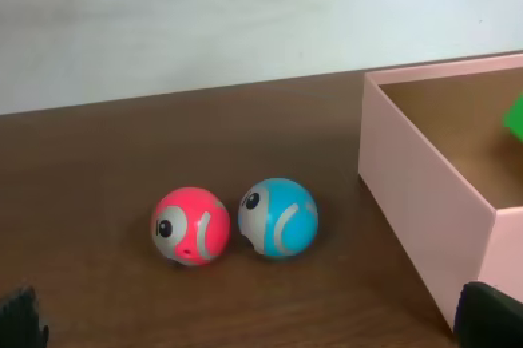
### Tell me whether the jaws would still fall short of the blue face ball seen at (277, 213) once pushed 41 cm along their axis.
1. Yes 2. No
2

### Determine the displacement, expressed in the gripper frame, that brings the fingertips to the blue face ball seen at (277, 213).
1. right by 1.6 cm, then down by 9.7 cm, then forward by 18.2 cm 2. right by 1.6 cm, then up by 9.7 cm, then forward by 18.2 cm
1

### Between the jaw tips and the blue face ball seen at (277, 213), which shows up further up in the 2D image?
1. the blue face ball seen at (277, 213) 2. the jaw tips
1

